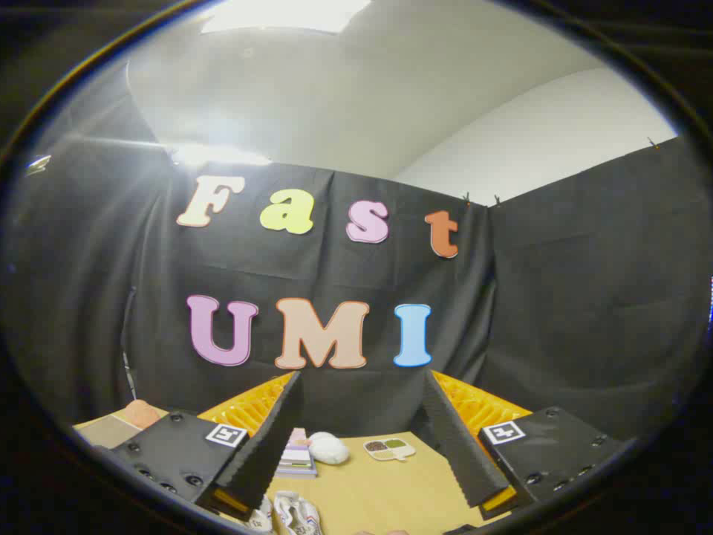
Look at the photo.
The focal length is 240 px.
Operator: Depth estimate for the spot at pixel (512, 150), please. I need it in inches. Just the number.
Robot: 41.5
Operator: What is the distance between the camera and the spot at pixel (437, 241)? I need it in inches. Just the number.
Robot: 42.0
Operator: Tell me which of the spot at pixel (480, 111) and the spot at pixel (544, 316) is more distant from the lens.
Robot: spot at pixel (480, 111)
